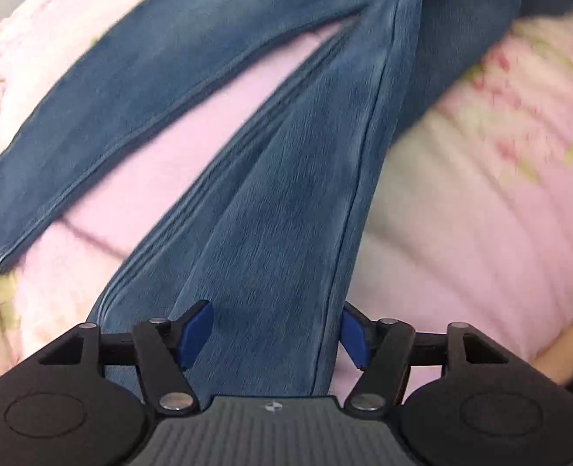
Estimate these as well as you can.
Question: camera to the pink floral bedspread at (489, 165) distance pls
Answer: Depth: 16.8 centimetres.

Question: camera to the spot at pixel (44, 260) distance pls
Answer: Depth: 24.8 centimetres.

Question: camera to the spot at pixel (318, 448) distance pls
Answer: Depth: 4.9 centimetres.

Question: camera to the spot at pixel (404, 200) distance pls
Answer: Depth: 18.2 centimetres.

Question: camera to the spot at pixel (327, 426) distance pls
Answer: Depth: 5.4 centimetres.

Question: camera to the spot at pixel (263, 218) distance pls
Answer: Depth: 16.0 centimetres.

